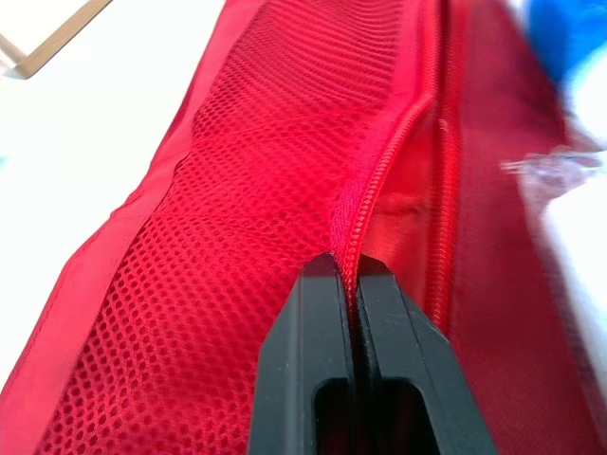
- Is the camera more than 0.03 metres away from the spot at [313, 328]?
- Yes
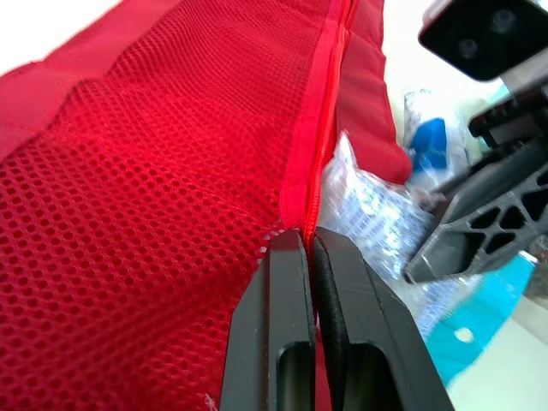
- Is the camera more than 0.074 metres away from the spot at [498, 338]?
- Yes
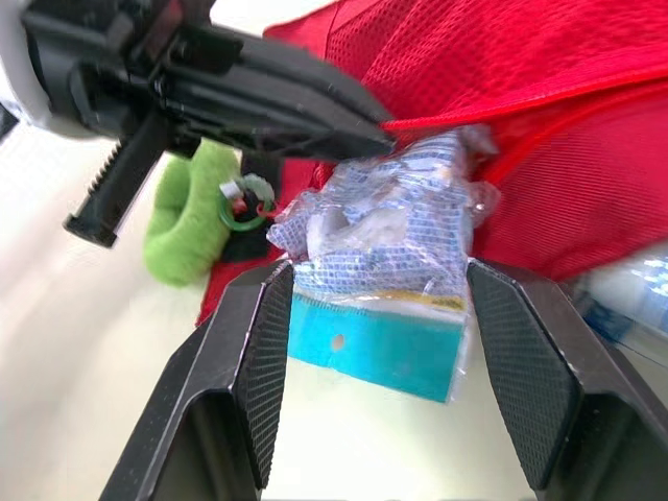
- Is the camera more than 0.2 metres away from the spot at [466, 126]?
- No
